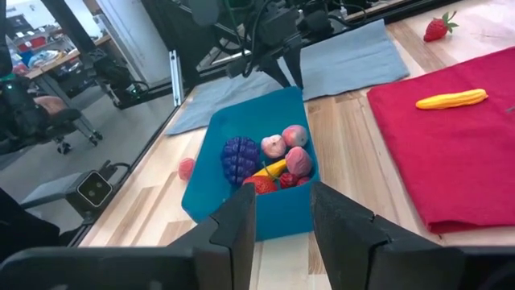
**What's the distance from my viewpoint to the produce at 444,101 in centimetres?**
29.5

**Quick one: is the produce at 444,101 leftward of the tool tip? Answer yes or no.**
no

